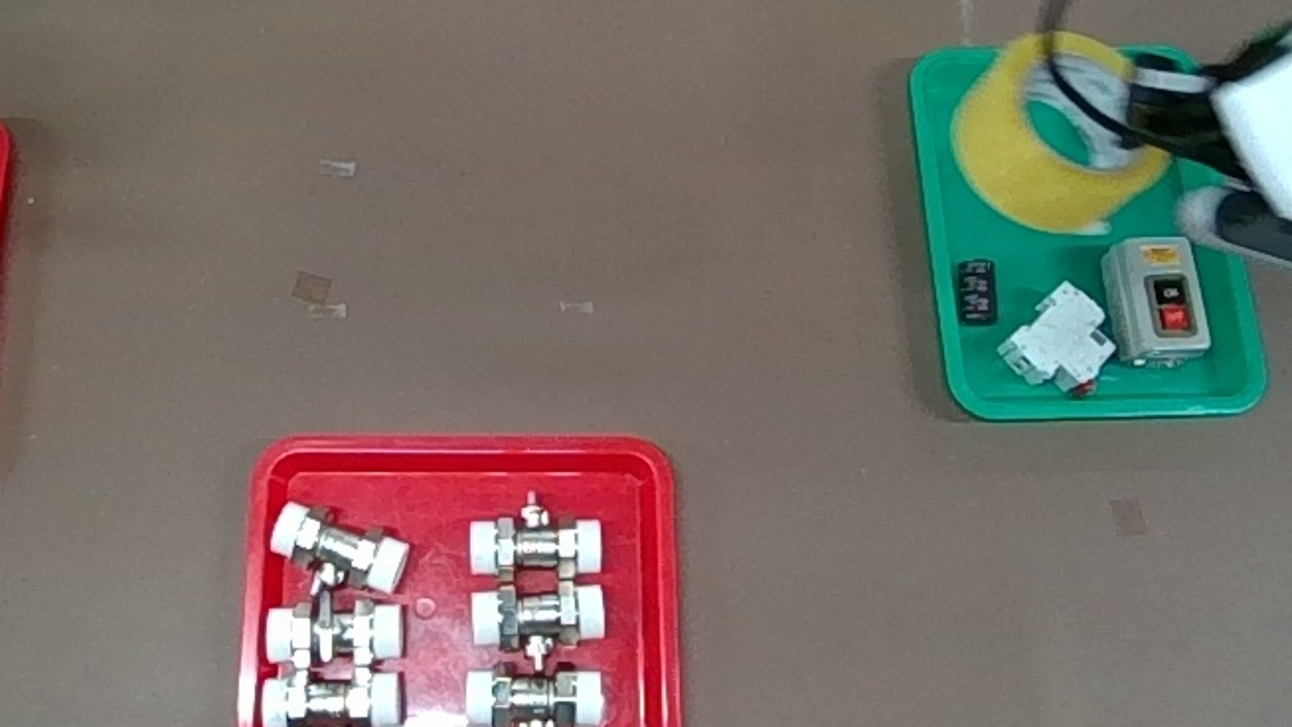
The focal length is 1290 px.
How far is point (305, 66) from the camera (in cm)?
118.5
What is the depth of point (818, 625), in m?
1.022
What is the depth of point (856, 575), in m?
1.032
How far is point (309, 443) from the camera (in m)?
1.042
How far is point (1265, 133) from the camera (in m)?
0.541
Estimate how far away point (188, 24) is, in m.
1.192
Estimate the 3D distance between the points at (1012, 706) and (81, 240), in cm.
85.3
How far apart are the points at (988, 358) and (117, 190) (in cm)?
76.5
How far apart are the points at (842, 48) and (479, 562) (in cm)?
57.4
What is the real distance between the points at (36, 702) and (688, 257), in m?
0.638
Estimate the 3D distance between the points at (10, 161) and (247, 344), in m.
0.275
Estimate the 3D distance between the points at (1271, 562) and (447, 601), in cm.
66.2
